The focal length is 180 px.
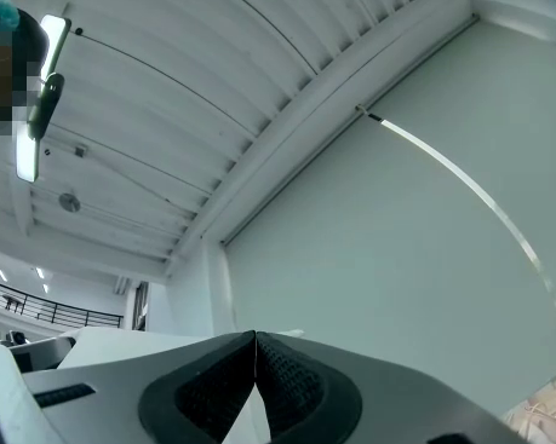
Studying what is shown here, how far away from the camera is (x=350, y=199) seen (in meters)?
1.073

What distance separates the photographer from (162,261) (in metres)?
2.245

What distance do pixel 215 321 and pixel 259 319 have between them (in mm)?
361

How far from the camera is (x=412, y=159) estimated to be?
0.890 m

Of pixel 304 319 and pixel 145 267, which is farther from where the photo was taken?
pixel 145 267

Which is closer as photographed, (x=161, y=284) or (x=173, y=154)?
(x=173, y=154)

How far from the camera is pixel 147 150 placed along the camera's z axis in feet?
4.202

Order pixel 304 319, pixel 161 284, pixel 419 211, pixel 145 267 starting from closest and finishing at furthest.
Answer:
pixel 419 211 < pixel 304 319 < pixel 145 267 < pixel 161 284

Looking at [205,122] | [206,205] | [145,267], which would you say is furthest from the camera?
[145,267]

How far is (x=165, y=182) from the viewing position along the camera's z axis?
1.528 meters

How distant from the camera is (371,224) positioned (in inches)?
36.74

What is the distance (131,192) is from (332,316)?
1970mm

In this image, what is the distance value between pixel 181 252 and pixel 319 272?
165.0cm

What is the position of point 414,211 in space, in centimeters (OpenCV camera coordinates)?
(66.7, -6.8, 80.1)

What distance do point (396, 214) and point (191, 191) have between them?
5.534ft

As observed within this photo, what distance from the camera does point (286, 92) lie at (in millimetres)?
1334

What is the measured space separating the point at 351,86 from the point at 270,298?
1622mm

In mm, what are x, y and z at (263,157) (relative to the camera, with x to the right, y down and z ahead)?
(-110, -514, 1438)

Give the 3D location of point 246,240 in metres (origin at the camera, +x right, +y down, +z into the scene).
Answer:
(-0.282, 0.161, 1.617)

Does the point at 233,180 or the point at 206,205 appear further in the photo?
the point at 206,205

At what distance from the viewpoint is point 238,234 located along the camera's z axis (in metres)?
1.756

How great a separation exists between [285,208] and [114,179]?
62.24 inches

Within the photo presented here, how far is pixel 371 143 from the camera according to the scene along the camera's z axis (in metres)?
1.108
